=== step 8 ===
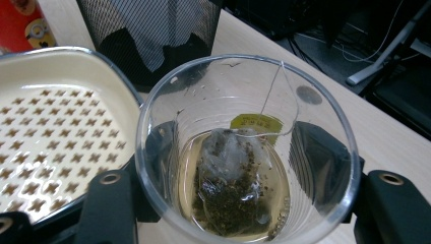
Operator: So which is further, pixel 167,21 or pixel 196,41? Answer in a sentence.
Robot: Pixel 196,41 is the more distant one.
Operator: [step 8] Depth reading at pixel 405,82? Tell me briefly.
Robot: Maybe 86.8 cm.
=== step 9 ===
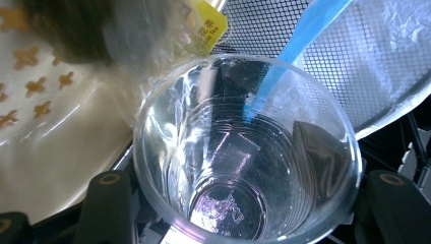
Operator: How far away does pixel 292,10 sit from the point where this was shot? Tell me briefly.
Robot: Somewhere near 18.0 cm.
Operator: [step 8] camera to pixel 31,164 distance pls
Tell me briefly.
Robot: Somewhere near 14.4 cm.
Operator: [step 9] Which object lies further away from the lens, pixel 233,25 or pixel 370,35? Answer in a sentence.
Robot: The farther one is pixel 233,25.
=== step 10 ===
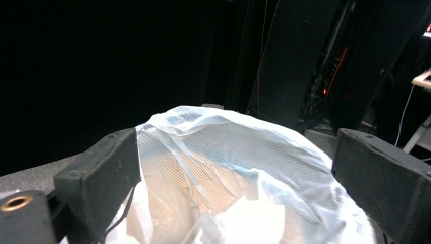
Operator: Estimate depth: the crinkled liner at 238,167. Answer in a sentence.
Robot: The depth is 31.3 cm.
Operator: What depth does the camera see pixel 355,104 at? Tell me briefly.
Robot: Approximately 158.1 cm.
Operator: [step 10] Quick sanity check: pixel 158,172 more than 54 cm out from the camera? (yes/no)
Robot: No
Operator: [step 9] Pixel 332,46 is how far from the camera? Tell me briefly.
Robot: About 17.4 cm from the camera.
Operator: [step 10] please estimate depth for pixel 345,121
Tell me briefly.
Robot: Roughly 169.6 cm.
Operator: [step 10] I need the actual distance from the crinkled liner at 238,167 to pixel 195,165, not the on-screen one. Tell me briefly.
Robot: About 6.2 cm, straight-line.
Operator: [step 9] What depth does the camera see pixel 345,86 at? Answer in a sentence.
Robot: I'd say 18.3 cm.
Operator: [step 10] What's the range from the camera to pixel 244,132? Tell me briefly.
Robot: 27.7 cm or so.
